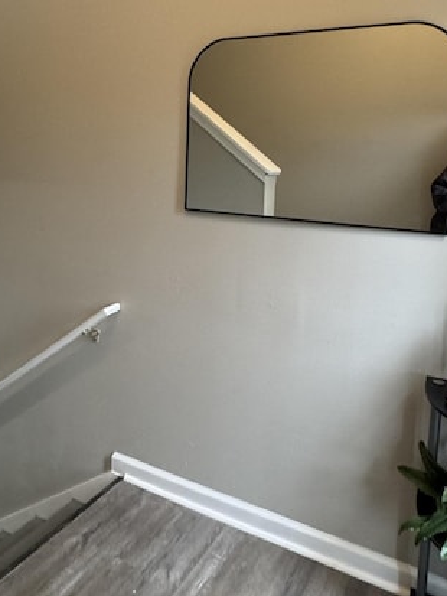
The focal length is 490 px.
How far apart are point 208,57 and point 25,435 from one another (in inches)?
82.1

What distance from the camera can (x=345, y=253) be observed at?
167cm

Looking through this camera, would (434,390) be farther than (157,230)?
No

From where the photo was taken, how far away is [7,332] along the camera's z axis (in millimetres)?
2665

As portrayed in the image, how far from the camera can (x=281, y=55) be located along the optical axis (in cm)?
159

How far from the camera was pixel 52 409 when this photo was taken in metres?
2.55

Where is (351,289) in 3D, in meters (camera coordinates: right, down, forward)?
(0.44, -0.04, 1.69)

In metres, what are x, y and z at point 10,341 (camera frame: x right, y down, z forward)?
(-1.10, 0.20, 2.66)

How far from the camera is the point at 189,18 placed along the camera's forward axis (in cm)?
172

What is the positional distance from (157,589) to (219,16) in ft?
6.52

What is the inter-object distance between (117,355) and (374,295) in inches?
46.2

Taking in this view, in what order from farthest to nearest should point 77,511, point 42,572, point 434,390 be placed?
1. point 77,511
2. point 42,572
3. point 434,390

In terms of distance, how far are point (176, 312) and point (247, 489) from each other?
2.43 feet

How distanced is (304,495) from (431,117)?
1409 millimetres

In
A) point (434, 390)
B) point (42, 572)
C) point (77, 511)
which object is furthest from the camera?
point (77, 511)

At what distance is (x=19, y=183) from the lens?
2.38 meters

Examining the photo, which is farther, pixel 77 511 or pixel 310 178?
pixel 77 511

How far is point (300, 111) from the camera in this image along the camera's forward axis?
1.62 metres

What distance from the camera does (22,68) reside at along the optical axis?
2207 millimetres

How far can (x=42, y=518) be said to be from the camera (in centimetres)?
263

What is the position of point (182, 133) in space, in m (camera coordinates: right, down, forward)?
(-0.16, -0.65, 1.85)

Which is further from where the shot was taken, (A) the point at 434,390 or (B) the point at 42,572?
(B) the point at 42,572

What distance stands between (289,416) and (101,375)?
91 cm
